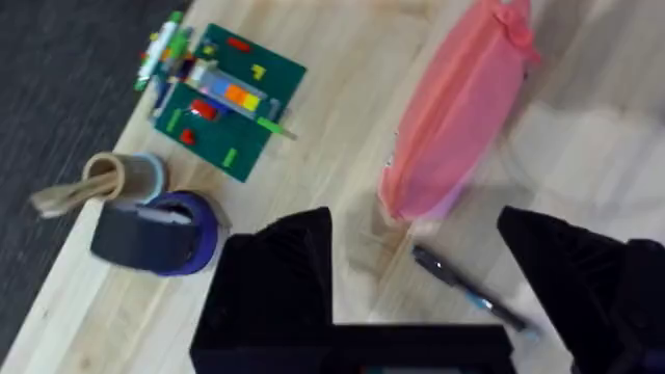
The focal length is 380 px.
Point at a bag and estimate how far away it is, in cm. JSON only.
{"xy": [464, 95], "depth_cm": 32.9}
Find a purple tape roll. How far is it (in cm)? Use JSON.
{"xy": [181, 202], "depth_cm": 43.5}
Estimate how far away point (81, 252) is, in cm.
53.1
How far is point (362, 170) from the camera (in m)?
0.432
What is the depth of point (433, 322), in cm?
39.5
